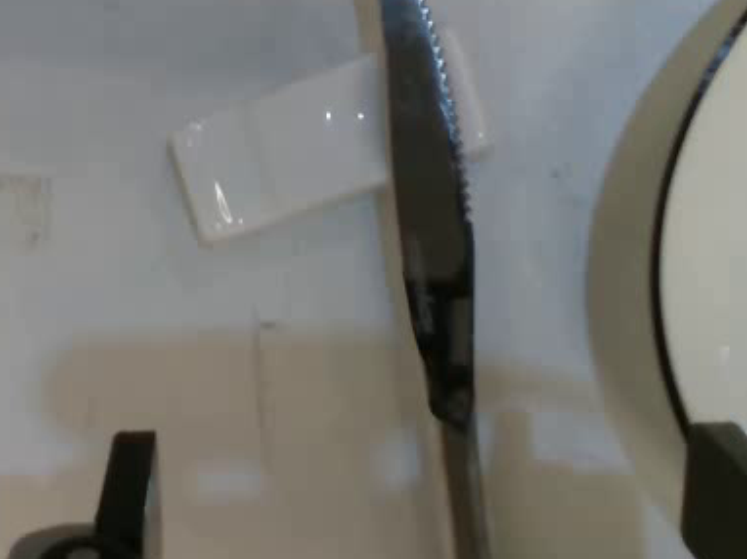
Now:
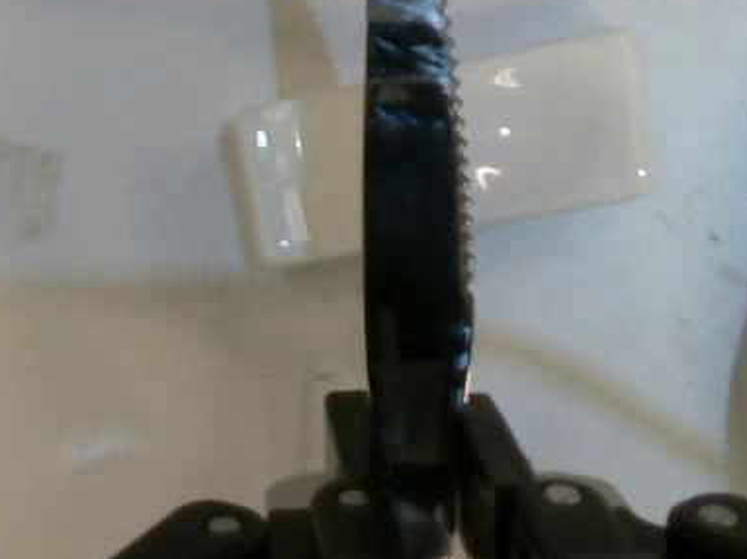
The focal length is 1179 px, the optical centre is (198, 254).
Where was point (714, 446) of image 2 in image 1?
[578, 339]
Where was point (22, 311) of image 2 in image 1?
[33, 303]
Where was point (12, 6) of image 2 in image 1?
out of view
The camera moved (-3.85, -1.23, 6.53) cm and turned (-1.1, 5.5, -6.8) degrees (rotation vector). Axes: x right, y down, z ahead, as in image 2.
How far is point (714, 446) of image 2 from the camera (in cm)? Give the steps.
Match in image 1: (578, 339)
Lens distortion: small
Without the rotation = (578, 339) rotated by (1.1, -5.5, 6.8) degrees = (445, 351)
Parallax in x = 445 - 714 = -269 px
Pixels from centre = 445 - 198 = 247 px
Depth = (focal length × move right - pixels from centre × move ahead) / parallax = (1179 × (-3.85) - 247 × 6.53) / (-269) = (-4539.15 - 1612.91) / (-269) = -6152.06 / (-269) = 22.9 cm
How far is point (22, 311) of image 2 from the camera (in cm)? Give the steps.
Match in image 1: (33, 303)
Lens distortion: small
Without the rotation = (33, 303) rotated by (1.1, -5.5, 6.8) degrees = (-87, 254)
Parallax in x = -87 - 22 = -109 px
Pixels from centre = -87 - 198 = -285 px
Depth = (focal length × move right - pixels from centre × move ahead) / parallax = (1179 × (-3.85) - (-285) × 6.53) / (-109) = (-4539.15 - (-1861.05)) / (-109) = -2678.1 / (-109) = 24.6 cm
